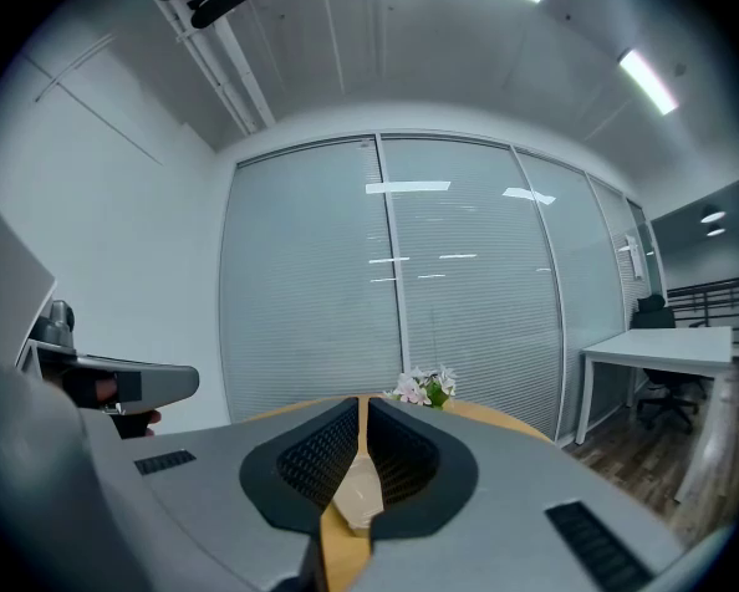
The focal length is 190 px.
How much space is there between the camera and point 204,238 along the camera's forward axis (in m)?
1.00

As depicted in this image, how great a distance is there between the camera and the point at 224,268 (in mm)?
1003

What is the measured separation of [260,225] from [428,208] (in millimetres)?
1011

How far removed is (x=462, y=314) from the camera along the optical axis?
946 mm

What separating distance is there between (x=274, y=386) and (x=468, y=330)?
1.10 metres

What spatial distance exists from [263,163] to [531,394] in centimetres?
237.5

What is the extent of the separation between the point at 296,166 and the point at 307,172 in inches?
4.47

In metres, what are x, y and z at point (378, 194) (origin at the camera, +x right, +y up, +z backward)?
(0.055, 0.597, -1.035)

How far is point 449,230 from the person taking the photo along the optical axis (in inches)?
39.49

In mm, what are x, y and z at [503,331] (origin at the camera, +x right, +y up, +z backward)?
(759, -196, -926)

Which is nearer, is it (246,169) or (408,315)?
(408,315)

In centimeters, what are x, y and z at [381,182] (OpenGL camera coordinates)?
(7.1, 68.9, -104.6)

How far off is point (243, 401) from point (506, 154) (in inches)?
99.11

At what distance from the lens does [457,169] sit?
1059 millimetres

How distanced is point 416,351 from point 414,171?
1.09 metres

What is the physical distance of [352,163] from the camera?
3.509ft

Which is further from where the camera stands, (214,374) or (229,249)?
(229,249)

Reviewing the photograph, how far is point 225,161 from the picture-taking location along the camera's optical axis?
1.09 meters

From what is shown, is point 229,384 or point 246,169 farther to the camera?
point 246,169

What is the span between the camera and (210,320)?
3.058 feet

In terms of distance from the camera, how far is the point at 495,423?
444 mm
